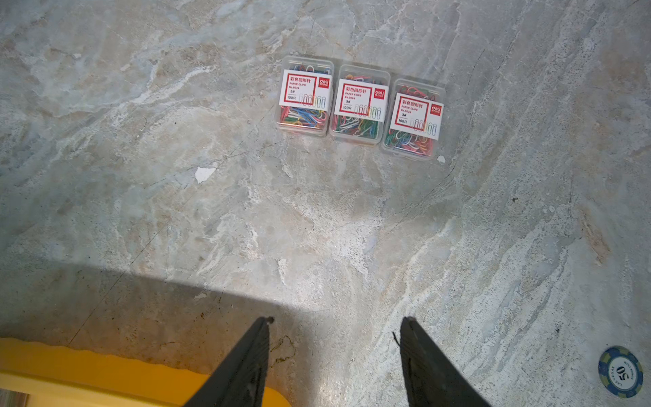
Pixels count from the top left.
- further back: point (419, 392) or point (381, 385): point (381, 385)
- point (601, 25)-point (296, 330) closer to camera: point (296, 330)
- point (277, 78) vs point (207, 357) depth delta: 1.5 in
